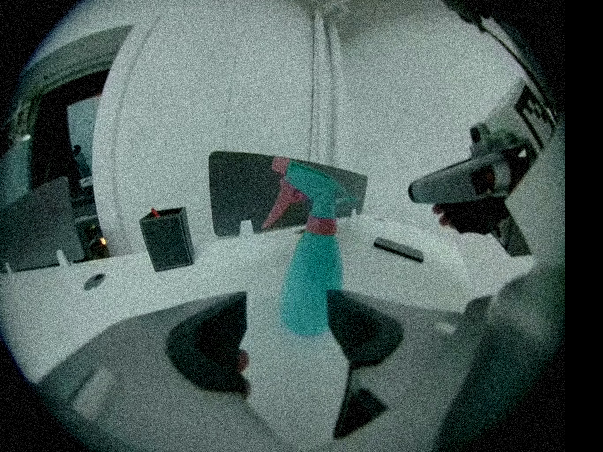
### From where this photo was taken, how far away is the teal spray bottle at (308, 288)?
Approximately 12.3 centimeters.

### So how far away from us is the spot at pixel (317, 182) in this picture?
Maybe 11.5 centimeters.

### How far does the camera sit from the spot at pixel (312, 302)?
Close to 12.2 centimeters.

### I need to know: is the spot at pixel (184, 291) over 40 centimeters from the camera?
no

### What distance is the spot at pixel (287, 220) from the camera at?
I'd say 47.0 centimeters.

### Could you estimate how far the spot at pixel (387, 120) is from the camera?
Somewhere near 57.6 centimeters.

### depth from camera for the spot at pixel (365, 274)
It's about 25.2 centimeters away.

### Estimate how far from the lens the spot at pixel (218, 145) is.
I'd estimate 47.1 centimeters.

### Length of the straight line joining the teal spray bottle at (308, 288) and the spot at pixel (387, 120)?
Just about 104.2 centimeters.

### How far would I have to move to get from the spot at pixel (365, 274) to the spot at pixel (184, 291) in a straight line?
35.1 centimeters

